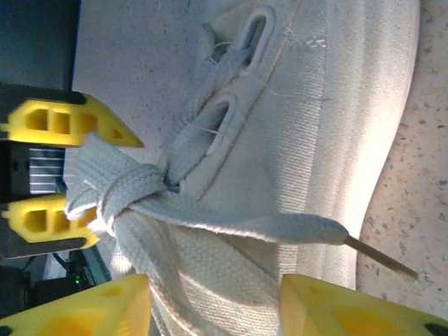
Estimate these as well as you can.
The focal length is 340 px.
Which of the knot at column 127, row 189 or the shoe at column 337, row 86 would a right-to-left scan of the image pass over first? The shoe.
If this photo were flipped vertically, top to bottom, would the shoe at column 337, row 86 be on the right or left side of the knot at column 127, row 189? Right.
